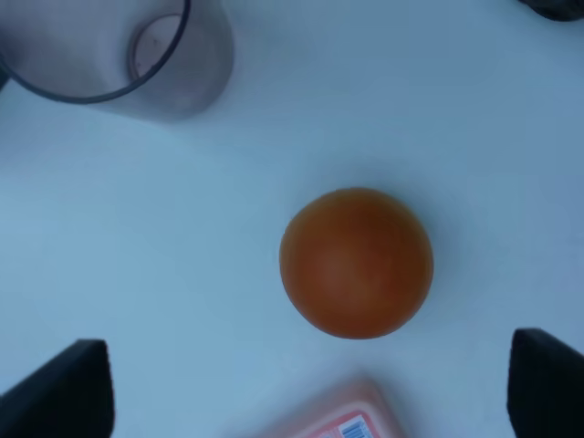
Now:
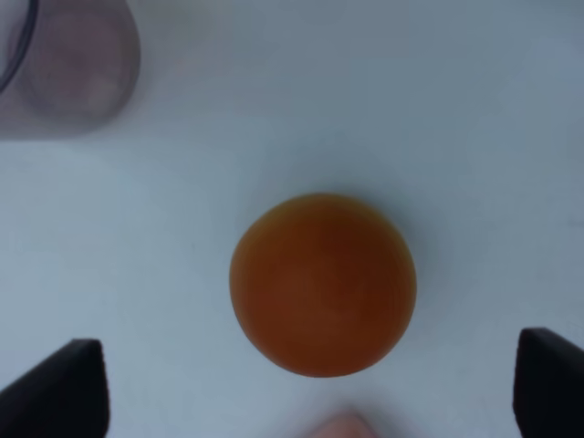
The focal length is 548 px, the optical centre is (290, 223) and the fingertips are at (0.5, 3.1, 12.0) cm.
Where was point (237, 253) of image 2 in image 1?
[289, 230]
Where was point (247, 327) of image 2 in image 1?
[291, 291]
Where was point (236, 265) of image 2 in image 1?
[287, 240]
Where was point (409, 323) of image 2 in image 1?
[421, 302]
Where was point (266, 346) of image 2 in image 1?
[305, 307]
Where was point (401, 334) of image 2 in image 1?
[416, 310]
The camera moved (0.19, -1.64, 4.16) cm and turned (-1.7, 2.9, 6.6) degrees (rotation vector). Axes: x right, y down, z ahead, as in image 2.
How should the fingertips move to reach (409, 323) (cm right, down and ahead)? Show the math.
Match in image 1: (421, 302)
Lens distortion: small
Without the rotation = (421, 302) rotated by (1.7, -2.9, -6.6) degrees = (399, 271)
Parallax in y = 271 - 323 = -52 px
Pixels from centre = 271 - 223 = 48 px
Depth = (focal length · move down - pixels from centre · move ahead) / parallax = (548 · (-1.64) - 48 · 4.16) / (-52) = (-898.72 - 199.68) / (-52) = -1098.4 / (-52) = 21.1 cm
Right of the camera = (x - centre x) · depth / focal length = (409 - 290) · 21.1 / 548 = 4.6 cm
Down from the camera = (y - centre y) · depth / focal length = (323 - 223) · 21.1 / 548 = 3.9 cm
Offset = (right, down, depth) - fingertips = (4.6, 3.9, 21.1) - (0.5, 3.1, 12.0) = (4.1, 0.8, 9.1) cm
Would closing now pinch that exact spot? no
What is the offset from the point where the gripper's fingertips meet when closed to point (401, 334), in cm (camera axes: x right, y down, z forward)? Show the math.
Match in image 1: (416, 310)
Lens distortion: small
Without the rotation = (416, 310) rotated by (1.7, -2.9, -6.6) degrees = (395, 279)
Parallax in y = 279 - 334 = -55 px
Pixels from centre = 279 - 223 = 56 px
Depth = (focal length · move down - pixels from centre · move ahead) / parallax = (548 · (-1.64) - 56 · 4.16) / (-55) = (-898.72 - 232.96) / (-55) = -1131.68 / (-55) = 20.6 cm
Right of the camera = (x - centre x) · depth / focal length = (401 - 290) · 20.6 / 548 = 4.2 cm
Down from the camera = (y - centre y) · depth / focal length = (334 - 223) · 20.6 / 548 = 4.2 cm
Offset = (right, down, depth) - fingertips = (4.2, 4.2, 20.6) - (0.5, 3.1, 12.0) = (3.7, 1.1, 8.6) cm
Would closing now pinch that exact spot? no
